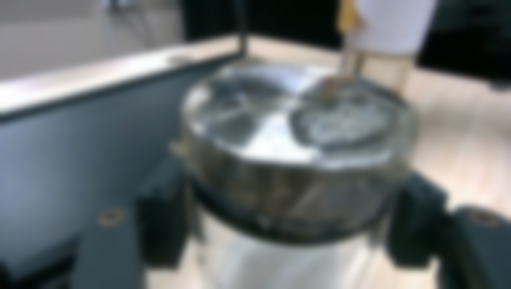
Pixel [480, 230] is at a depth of 62 millimetres.
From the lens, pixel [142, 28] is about 1581 millimetres away.
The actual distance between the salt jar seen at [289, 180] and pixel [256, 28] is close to 1358 millimetres.
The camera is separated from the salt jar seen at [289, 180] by 56 millimetres.
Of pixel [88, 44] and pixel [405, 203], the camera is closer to pixel [405, 203].
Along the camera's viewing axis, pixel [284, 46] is 594 millimetres out.
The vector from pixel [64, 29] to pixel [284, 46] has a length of 1288 millimetres.
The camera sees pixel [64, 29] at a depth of 1296 millimetres.
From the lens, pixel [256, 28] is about 1283 millimetres away.
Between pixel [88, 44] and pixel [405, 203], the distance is 1720 millimetres.
